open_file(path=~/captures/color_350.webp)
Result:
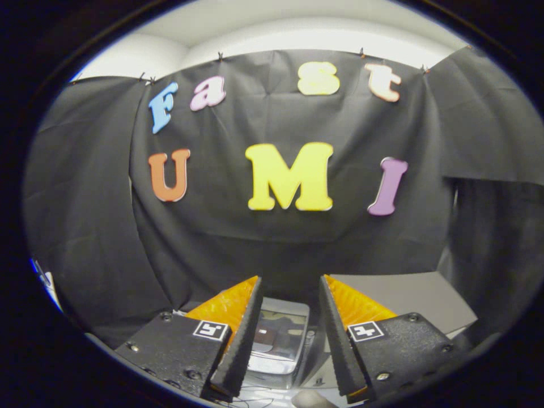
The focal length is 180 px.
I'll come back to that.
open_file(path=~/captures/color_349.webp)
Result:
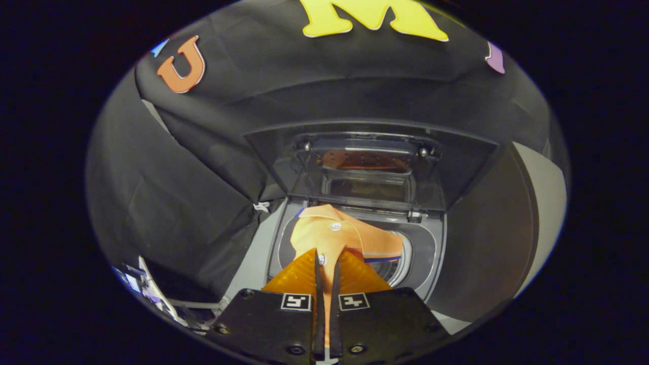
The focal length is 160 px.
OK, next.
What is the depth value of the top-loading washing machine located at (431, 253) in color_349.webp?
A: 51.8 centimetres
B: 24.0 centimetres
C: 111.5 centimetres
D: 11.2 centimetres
B
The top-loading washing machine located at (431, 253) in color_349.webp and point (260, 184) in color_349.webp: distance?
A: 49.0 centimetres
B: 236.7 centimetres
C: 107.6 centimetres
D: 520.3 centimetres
C
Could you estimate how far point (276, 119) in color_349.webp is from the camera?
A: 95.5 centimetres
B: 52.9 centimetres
B
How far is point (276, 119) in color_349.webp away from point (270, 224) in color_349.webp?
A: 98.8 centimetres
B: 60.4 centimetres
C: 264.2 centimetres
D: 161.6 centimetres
A
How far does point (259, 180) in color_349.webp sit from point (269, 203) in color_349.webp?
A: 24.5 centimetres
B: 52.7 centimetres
A
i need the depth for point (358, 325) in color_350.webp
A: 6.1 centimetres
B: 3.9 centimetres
A
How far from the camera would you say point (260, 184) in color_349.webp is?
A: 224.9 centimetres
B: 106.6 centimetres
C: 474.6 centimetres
B
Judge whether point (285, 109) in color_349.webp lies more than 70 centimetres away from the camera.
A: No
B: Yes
A
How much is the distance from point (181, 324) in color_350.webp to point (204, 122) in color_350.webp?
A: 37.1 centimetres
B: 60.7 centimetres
A
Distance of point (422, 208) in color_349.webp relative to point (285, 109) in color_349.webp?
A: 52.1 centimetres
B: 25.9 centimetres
A
